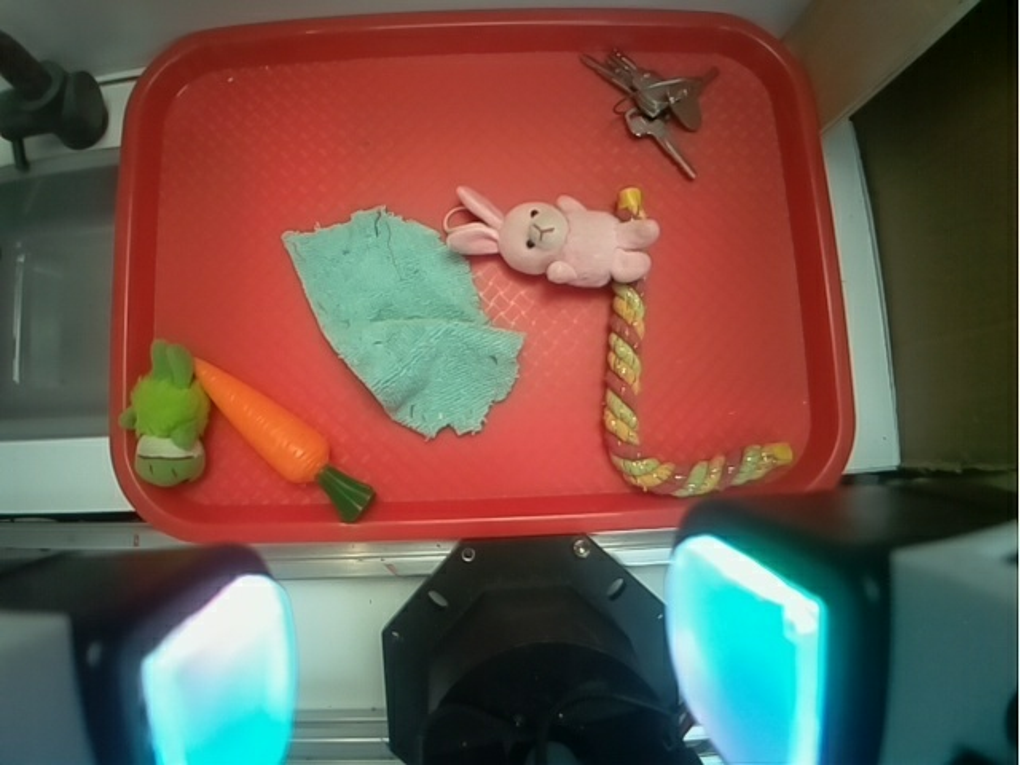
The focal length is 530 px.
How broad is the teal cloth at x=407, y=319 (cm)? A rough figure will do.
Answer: 9 cm
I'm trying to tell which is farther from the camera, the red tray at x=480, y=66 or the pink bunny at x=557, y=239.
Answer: the red tray
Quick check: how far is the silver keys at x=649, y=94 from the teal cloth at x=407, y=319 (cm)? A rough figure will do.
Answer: 20 cm
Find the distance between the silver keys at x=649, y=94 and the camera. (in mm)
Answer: 305 mm
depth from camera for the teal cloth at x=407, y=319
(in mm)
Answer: 290 mm
